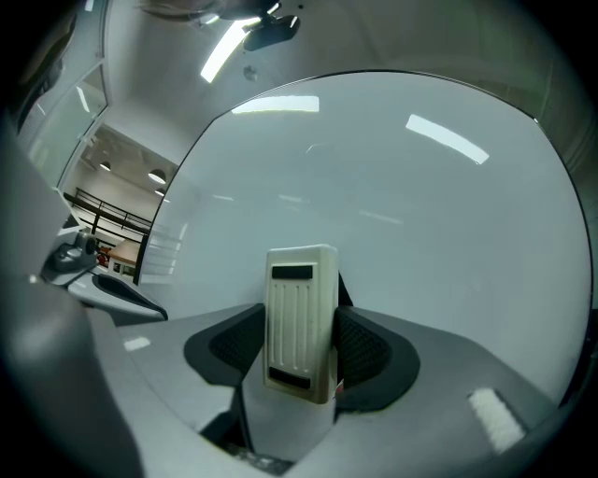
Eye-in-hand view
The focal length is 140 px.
(1) how far apart the white eraser near [301, 307] and the point at [327, 250]
Measure in mm.
Solution: Looks like 44mm.
(2) How far does the white eraser near [301, 307] lie from the point of view of this shot? Measure in mm.
Solution: 91mm, roughly.
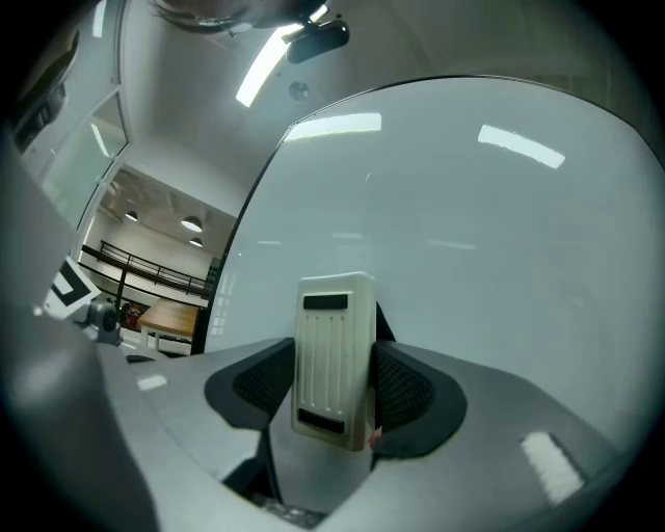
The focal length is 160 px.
(3) how far apart the point at [306, 391] and the eraser near [333, 358]
Measure in mm.
Solution: Looks like 32mm.
(4) How far does the point at [197, 194] lie from the point of view of this shot? Measure in mm.
Solution: 1839mm, roughly.
